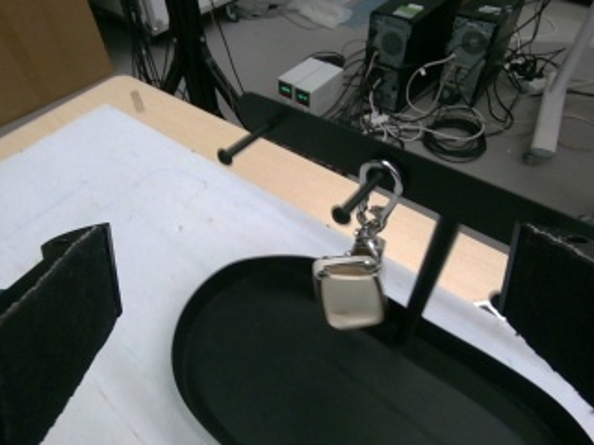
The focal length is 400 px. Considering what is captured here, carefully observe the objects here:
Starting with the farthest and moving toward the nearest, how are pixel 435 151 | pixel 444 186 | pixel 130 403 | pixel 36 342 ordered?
pixel 435 151, pixel 130 403, pixel 444 186, pixel 36 342

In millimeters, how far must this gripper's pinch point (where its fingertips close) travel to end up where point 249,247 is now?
273

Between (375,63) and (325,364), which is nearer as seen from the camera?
(325,364)

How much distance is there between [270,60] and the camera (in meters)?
1.83

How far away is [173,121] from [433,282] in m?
0.44

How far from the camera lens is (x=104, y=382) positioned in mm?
298

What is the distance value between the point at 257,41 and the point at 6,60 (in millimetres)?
1085

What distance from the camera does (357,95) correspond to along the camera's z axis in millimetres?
1534

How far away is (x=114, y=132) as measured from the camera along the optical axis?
1.673 feet

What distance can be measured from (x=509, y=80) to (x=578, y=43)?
0.31 meters

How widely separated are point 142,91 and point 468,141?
3.753ft

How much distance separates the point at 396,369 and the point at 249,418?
0.368 feet

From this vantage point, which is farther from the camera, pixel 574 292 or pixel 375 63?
pixel 375 63

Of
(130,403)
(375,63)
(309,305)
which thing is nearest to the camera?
(130,403)

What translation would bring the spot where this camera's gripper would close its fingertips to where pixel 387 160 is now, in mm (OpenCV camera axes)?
(40, -36, 70)

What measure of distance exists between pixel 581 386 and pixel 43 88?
205.0 centimetres

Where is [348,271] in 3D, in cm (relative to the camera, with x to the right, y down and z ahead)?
(2.9, 2.8, 23.5)

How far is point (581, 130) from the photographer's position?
4.649ft

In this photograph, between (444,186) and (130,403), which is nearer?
(444,186)

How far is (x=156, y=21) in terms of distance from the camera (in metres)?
1.82

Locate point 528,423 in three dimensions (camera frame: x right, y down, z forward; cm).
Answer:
(15.2, 13.3, 27.7)

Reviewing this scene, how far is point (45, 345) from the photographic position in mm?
62

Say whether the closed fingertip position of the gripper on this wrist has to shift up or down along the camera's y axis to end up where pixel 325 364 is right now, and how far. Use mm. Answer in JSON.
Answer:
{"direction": "down", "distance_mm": 99}

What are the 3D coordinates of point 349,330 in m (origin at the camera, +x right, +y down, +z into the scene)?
(0.041, 0.086, 0.323)

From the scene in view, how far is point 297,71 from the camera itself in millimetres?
1472

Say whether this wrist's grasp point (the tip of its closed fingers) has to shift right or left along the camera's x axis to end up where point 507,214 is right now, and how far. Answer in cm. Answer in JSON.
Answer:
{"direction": "right", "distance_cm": 8.2}

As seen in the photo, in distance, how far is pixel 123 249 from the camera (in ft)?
1.26
